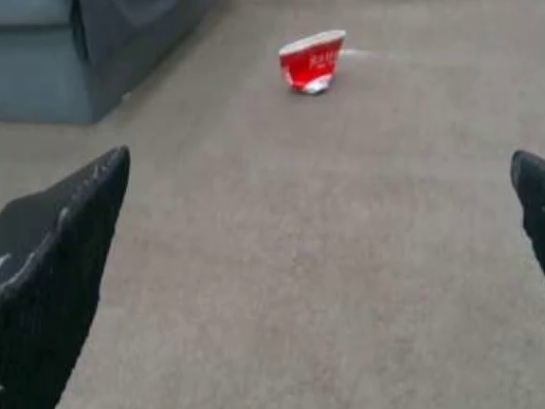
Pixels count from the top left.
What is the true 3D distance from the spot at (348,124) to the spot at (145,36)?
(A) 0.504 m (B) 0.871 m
(A)
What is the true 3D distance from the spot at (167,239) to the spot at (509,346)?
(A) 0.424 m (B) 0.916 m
(A)
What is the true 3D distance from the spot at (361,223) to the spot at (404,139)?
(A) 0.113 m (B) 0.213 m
(B)
